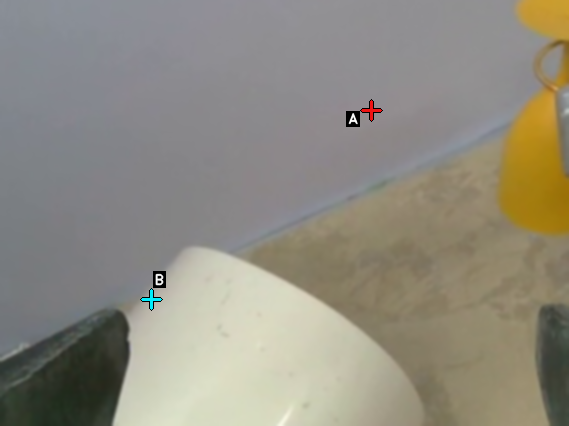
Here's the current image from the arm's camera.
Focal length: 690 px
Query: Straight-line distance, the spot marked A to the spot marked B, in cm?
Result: Around 34.7 cm.
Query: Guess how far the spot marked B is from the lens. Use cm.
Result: Around 49.7 cm.
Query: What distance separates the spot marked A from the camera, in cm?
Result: Around 73.5 cm.
